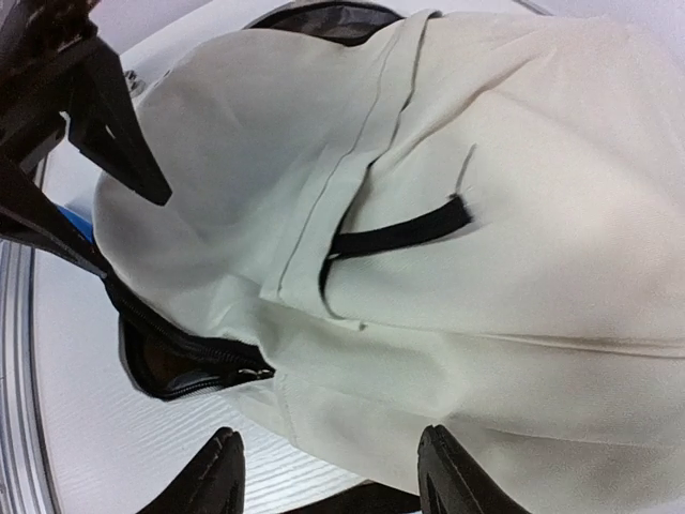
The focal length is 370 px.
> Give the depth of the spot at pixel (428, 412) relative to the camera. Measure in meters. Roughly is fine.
0.11 m
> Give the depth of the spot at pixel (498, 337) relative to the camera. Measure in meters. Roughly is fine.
0.11 m
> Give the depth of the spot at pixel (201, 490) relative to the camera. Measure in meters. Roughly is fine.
0.06 m
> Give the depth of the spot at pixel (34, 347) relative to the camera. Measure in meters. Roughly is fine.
0.30 m
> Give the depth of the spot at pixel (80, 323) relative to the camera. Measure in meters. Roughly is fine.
0.29 m
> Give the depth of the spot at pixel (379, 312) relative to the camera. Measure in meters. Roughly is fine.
0.12 m
